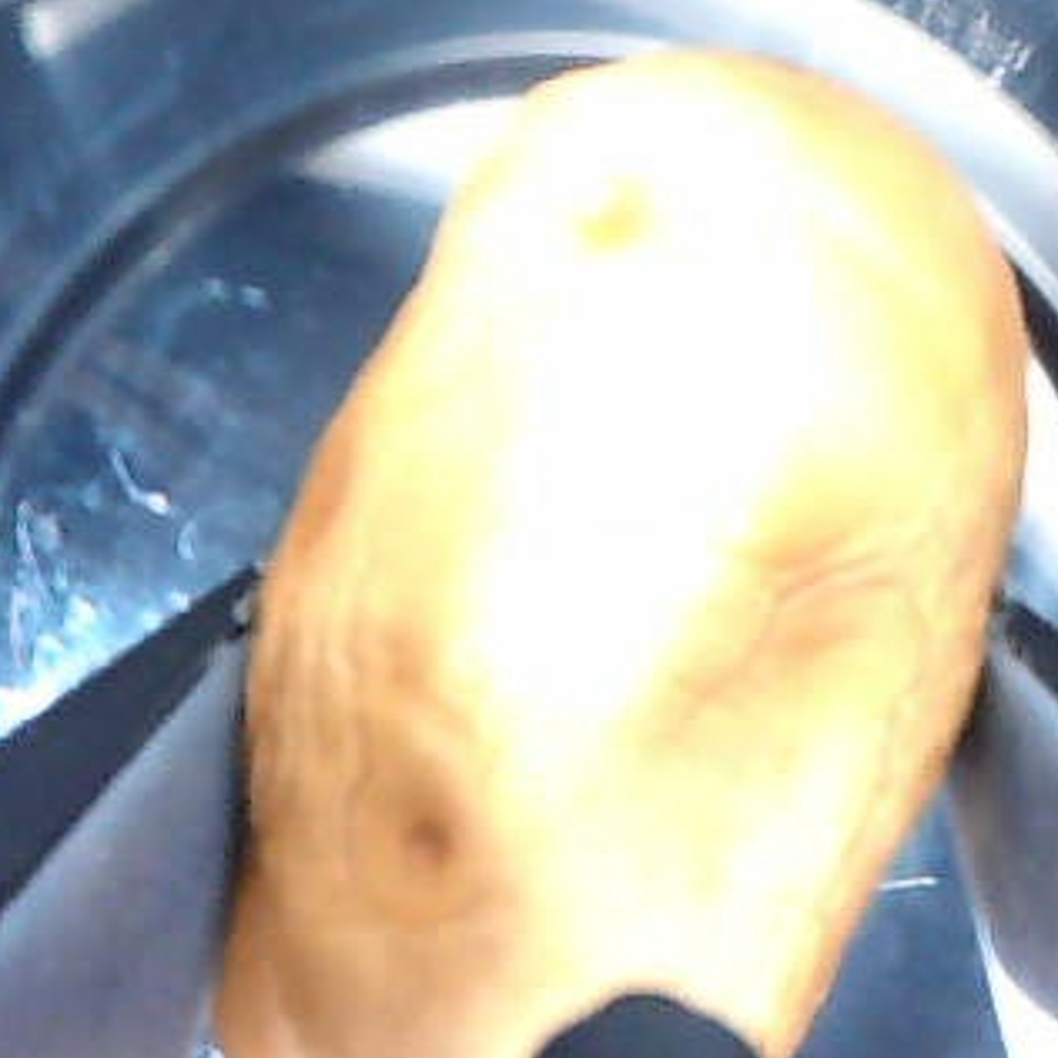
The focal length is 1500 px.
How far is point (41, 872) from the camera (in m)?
0.085
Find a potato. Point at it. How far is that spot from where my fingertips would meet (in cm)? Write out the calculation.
Where the fingertips would meet: at (624, 604), depth ≈ 13.4 cm
Potato: at (634, 587), depth ≈ 9.4 cm
Ahead = object depth − fingertip depth = 9.4 − 13.4 = -4.0 cm
Right of the fingertips ≈ 0.1 cm
Down from the fingertips ≈ -0.9 cm
Straight-line distance = √(ahead² + right² + down²) = √((-4.0)² + 0.1² + (-0.9)²) = 4.1 cm
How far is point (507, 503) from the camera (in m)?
0.096
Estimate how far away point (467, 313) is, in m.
0.103
